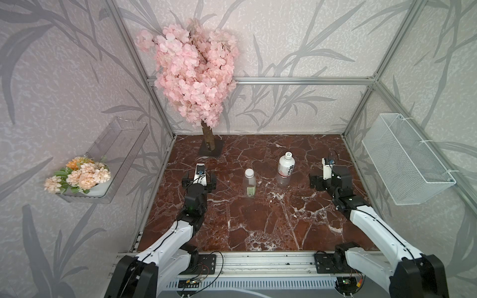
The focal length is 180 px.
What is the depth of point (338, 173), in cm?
62.6
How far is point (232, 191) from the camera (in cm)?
96.8
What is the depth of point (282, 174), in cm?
89.3
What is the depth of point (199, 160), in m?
1.096
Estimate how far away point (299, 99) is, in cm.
107.4
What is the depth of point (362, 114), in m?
1.099
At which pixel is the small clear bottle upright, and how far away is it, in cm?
(249, 179), 91.4 cm
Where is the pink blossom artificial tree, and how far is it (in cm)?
(203, 86), 65.0 cm
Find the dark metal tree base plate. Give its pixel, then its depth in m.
(204, 151), 1.135 m
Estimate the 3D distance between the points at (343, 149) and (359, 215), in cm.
68.5
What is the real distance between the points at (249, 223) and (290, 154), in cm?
37.3
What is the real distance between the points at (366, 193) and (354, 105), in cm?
52.1
